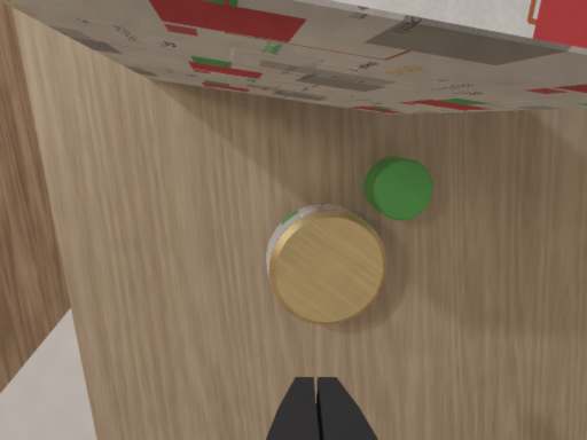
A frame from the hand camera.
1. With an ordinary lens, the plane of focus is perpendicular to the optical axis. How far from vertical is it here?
75 degrees.
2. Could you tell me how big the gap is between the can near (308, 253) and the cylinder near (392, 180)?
1.2 centimetres.
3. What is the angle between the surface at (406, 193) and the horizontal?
0 degrees.
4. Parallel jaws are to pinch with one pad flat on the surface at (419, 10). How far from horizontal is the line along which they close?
89 degrees.
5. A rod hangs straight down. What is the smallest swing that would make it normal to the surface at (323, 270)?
0 degrees.
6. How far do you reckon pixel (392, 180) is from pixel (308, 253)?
7.8 centimetres.
